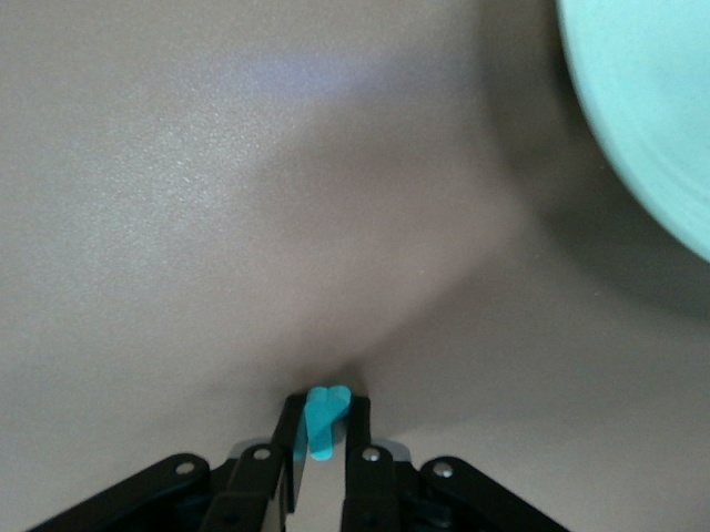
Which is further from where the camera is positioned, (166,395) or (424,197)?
(166,395)

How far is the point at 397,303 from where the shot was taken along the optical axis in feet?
0.484

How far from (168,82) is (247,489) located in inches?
4.67

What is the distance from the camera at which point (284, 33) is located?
0.417ft

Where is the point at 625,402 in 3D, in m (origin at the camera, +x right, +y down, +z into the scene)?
(0.098, 0.050, 0.156)

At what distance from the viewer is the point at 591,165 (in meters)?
0.134

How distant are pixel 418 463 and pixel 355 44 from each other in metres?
0.149

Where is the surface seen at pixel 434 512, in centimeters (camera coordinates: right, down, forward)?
(1.9, 6.0, 10.5)

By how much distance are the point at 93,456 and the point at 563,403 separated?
18.0 cm

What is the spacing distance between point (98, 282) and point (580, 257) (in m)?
0.164

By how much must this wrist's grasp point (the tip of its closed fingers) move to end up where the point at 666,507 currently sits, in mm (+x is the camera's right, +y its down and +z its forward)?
(131, 34, 3)

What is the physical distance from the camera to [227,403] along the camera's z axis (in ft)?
0.521

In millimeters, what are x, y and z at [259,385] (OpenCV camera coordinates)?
(-36, 43, 156)

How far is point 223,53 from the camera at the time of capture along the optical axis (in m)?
0.129

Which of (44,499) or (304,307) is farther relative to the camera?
(44,499)

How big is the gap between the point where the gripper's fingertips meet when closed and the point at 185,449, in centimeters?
5.6

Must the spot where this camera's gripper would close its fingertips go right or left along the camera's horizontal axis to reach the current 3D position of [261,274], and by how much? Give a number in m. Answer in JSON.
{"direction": "left", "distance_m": 0.022}

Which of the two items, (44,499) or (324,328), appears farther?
(44,499)

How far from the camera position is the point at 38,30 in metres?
0.129

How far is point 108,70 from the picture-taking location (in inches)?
5.15

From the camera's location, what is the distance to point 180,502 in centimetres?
10.2

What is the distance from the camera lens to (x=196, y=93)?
13.2 cm

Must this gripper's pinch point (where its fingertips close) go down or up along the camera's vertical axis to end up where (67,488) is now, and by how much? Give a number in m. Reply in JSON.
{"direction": "down", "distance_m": 0.028}

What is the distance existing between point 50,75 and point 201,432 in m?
0.131

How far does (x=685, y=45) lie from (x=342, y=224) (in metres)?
0.111
